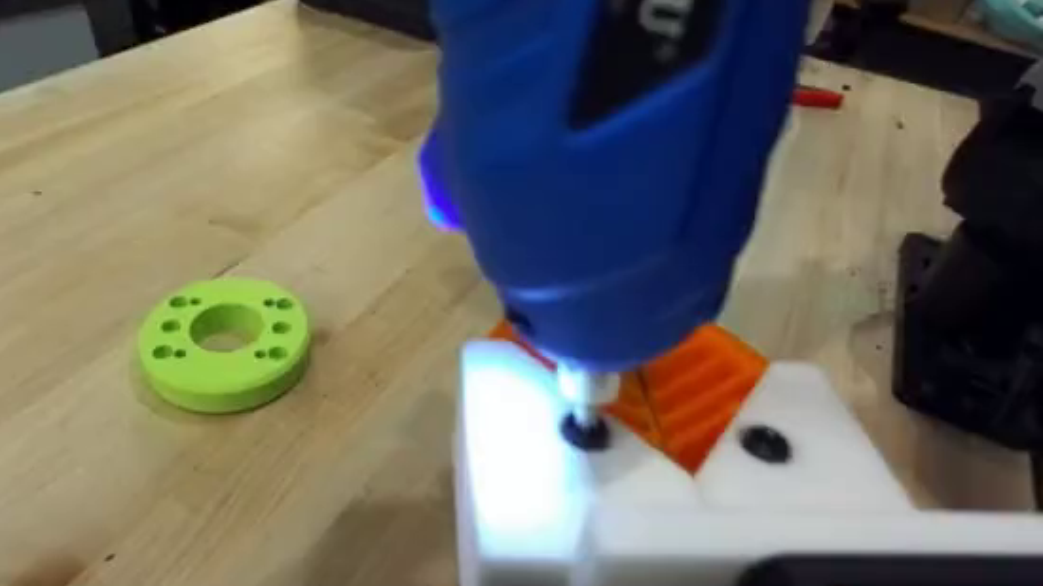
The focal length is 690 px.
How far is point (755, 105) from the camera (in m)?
0.10
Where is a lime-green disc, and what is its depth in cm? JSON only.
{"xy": [222, 340], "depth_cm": 38.8}
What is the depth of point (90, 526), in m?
0.30
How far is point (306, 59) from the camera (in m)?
0.71
